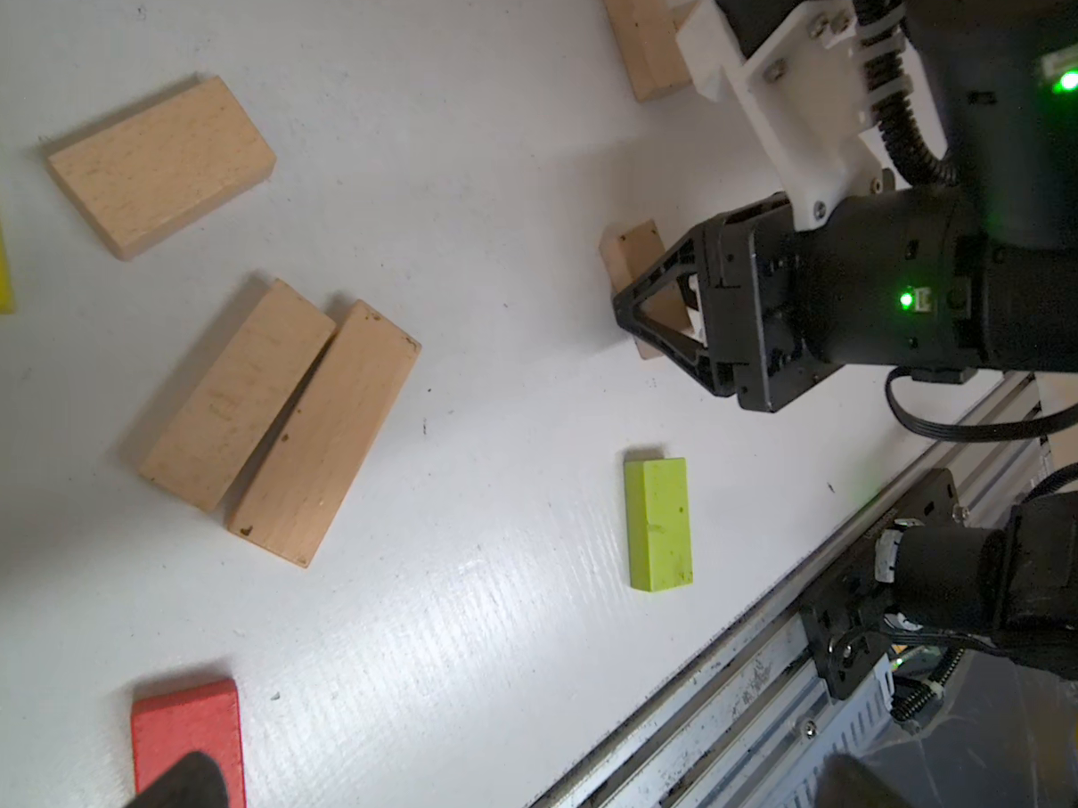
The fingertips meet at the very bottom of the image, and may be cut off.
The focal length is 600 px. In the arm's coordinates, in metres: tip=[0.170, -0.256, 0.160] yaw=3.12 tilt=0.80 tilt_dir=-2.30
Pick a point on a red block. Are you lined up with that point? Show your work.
Red block: pixel (182, 722)
Where the gripper would land if lowered vertically: (301, 637)
Offset right in the picture ~ -0.038 m
Offset up in the picture ~ -0.019 m
Picture right, in the arm's axes = (cos(yaw), sin(yaw)) = (cos(3.12), sin(3.12)) = (-1.000, 0.022)
Picture up, in the arm's axes = (-sin(yaw), cos(yaw)) = (-0.022, -1.000)
Move = offset right * picture right + offset up * picture up = -0.038 * (-1.000, 0.022) + (-0.019) * (-0.022, -1.000) = (0.038, 0.018) m
New position = tip + move = (0.170, -0.256) + (0.038, 0.018) = (0.208, -0.238) m
Length of the move = sqrt(0.038**2 + 0.018**2) = 0.042 m
Lined up (within 0.02 m)? 0.042 >= 0.02, so no
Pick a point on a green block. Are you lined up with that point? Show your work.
Green block: pixel (657, 488)
Where the gripper would land if lowered vertically: (301, 637)
Offset right in the picture ~ 0.159 m
Offset up in the picture ~ 0.052 m
Picture right, in the arm's axes = (cos(yaw), sin(yaw)) = (cos(3.12), sin(3.12)) = (-1.000, 0.022)
Picture up, in the arm's axes = (-sin(yaw), cos(yaw)) = (-0.022, -1.000)
Move = offset right * picture right + offset up * picture up = 0.159 * (-1.000, 0.022) + 0.052 * (-0.022, -1.000) = (-0.160, -0.049) m
New position = tip + move = (0.170, -0.256) + (-0.160, -0.049) = (0.010, -0.305) m
Length of the move = sqrt((-0.160)**2 + (-0.049)**2) = 0.167 m
Lined up (within 0.02 m)? 0.167 >= 0.02, so no
